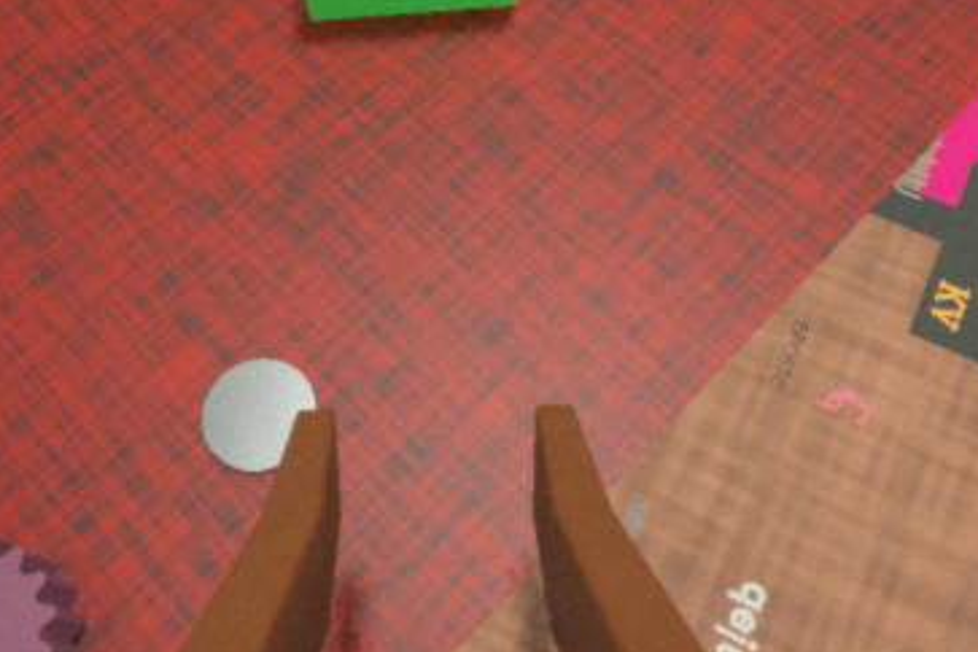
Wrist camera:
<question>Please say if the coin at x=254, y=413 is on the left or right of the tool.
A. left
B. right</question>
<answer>A</answer>
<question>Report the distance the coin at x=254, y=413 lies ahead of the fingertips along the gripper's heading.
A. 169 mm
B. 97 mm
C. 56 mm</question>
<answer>C</answer>
